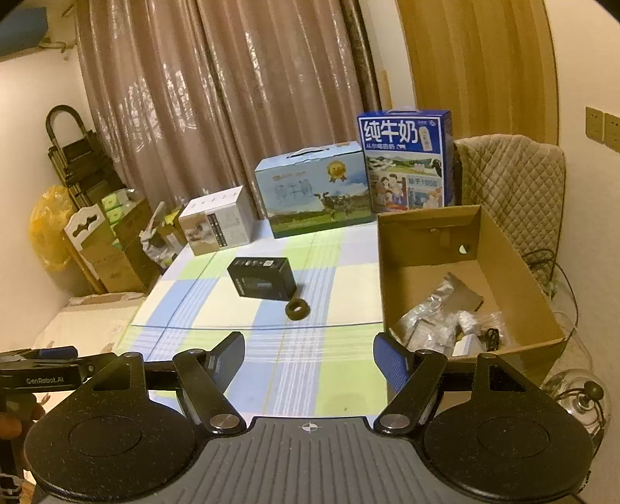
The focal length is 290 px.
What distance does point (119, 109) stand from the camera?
144.8cm

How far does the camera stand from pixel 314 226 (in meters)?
0.787

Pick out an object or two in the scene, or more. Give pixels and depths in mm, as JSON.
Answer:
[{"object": "cardboard box", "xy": [515, 271], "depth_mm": 359}]

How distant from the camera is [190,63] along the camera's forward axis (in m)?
1.279

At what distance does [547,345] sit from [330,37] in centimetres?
159.2

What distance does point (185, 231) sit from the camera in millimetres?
783

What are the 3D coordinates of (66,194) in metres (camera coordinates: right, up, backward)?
(-1.459, 0.447, -1.232)

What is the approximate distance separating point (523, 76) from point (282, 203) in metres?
0.828

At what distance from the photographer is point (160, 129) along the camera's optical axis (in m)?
1.531

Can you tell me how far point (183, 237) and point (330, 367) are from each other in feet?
3.693

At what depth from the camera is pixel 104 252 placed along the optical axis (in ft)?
3.864

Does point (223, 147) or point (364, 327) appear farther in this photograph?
point (223, 147)

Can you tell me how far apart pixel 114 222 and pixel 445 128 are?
5.485 ft

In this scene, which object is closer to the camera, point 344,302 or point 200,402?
point 200,402

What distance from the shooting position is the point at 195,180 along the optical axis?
5.727 feet

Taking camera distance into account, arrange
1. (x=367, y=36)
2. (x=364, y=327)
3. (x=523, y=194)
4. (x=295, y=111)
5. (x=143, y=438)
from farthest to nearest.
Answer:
(x=295, y=111) → (x=367, y=36) → (x=523, y=194) → (x=364, y=327) → (x=143, y=438)

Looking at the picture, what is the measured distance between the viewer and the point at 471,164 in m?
0.671

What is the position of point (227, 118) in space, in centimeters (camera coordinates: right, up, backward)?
(-47.6, 86.3, -146.1)
